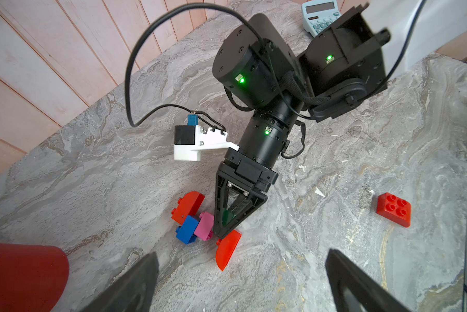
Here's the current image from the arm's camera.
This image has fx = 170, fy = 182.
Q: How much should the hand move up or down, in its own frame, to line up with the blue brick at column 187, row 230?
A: 10.2 centimetres down
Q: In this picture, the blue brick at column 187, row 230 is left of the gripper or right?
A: left
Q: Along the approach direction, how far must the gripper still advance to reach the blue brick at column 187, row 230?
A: 11.2 centimetres
